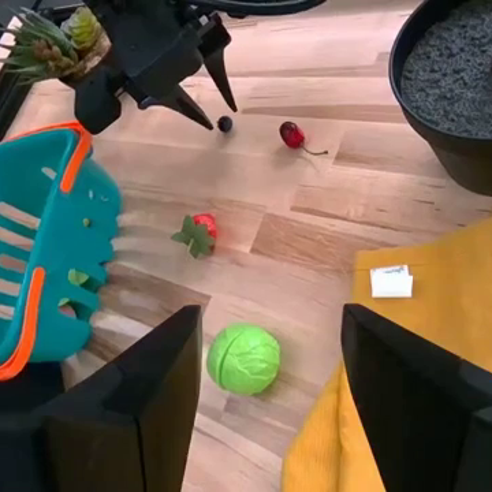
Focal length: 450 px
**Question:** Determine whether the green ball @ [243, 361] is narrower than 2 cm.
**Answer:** no

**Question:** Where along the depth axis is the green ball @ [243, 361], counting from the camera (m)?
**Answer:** Around 0.297 m.

